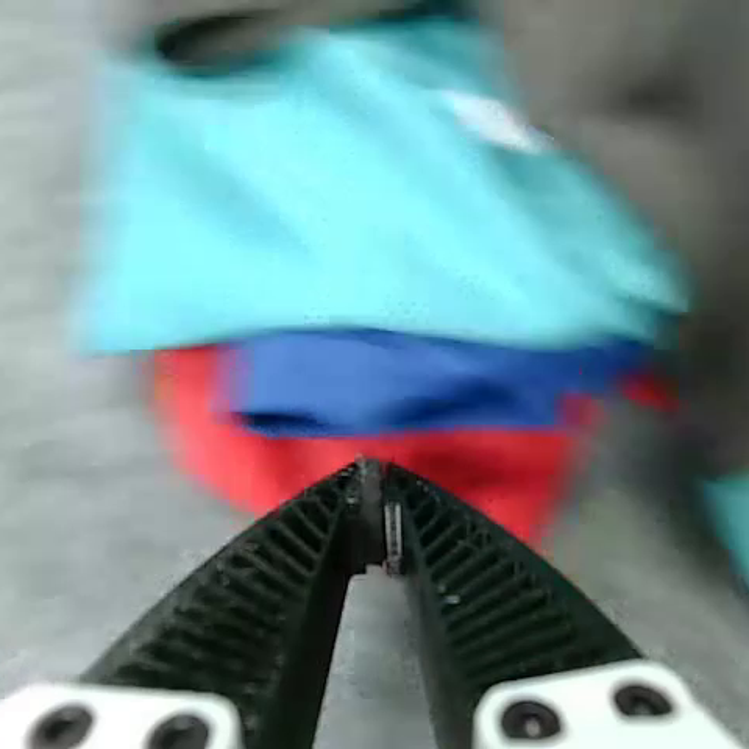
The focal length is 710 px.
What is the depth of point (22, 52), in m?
0.19
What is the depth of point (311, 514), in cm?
11.6
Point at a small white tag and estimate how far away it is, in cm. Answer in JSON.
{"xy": [489, 117], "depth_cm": 17.8}
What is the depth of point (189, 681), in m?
0.08
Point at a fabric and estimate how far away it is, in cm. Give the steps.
Pixel: (320, 383)
Edges: (436, 339), (436, 429)
Size in the image = 429 - 339 = 90 px
True size ≈ 2.0 cm
Distance from the camera = focal length × true size / size in the image = 710 × 2.0 / 90 = 15.8 cm
